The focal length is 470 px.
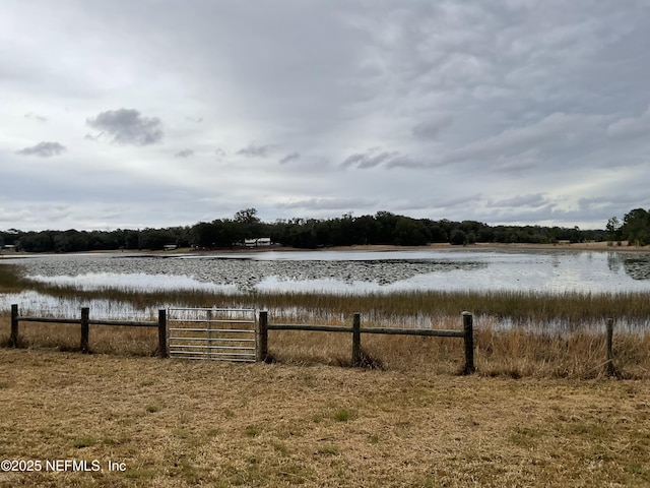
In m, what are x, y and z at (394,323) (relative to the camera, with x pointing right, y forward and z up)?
(2.65, 18.03, -3.03)

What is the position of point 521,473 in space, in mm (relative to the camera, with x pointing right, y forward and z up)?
(1957, 4723, -2281)

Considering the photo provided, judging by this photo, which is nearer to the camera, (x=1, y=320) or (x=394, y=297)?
(x=1, y=320)

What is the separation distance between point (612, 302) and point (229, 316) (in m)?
15.9

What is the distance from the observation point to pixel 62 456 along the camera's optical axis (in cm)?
511

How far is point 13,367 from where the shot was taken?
9547mm

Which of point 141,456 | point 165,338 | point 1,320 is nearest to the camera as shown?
point 141,456

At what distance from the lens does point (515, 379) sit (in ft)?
28.0

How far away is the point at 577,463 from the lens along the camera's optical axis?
4.94 meters

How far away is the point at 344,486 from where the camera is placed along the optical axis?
14.7 ft

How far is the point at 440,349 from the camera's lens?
11766 millimetres

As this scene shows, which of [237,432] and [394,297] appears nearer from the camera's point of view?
[237,432]

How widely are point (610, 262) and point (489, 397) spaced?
53197 mm

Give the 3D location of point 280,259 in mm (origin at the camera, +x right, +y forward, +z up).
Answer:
(-6911, 74188, -2463)

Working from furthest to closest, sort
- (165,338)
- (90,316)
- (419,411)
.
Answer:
(90,316) → (165,338) → (419,411)

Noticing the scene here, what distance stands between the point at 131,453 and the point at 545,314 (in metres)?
17.3

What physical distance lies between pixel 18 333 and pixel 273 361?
6962 millimetres

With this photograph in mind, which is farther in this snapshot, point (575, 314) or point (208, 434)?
point (575, 314)

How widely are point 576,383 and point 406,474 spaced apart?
197 inches

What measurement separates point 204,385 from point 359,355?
3.08 metres

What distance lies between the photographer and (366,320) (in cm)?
1900

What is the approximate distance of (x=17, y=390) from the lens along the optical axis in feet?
25.5

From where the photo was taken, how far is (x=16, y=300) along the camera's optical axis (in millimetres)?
26141
